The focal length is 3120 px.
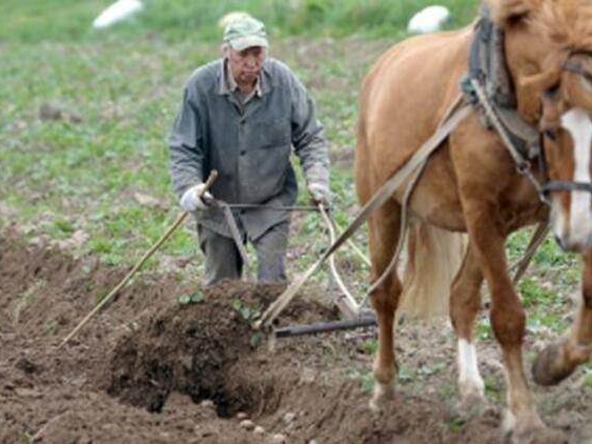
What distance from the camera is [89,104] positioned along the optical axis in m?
39.2

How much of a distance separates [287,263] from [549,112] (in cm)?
948

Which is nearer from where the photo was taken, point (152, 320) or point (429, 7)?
point (152, 320)

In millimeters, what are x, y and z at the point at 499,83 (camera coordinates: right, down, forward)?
(839, -569, 12851)

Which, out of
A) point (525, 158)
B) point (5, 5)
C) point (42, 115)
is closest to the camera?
point (525, 158)

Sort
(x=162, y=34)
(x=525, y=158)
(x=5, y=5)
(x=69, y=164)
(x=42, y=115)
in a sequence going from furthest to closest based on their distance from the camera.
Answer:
(x=5, y=5) → (x=162, y=34) → (x=42, y=115) → (x=69, y=164) → (x=525, y=158)

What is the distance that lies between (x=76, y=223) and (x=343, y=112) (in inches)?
310

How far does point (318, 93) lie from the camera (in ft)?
118

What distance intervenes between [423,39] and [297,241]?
6.67 m

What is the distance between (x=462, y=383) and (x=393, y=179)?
3.33 feet

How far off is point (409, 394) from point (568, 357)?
7.94 ft

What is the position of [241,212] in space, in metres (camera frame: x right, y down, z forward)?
(-0.32, -0.06, 18.31)

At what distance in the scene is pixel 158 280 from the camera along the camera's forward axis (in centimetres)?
2091

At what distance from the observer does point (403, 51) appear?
53.1 feet

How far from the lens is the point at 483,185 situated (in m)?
13.2

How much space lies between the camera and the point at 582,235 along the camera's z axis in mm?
11944

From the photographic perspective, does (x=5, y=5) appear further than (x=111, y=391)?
Yes

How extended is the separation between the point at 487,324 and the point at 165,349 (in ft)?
5.89

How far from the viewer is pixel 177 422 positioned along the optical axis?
15188 mm

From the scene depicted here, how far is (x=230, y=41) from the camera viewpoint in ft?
56.4

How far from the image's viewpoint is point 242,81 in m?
17.8

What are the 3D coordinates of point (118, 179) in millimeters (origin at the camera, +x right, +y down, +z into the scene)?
(-1644, -394, 28908)

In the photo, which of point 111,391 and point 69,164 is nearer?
point 111,391
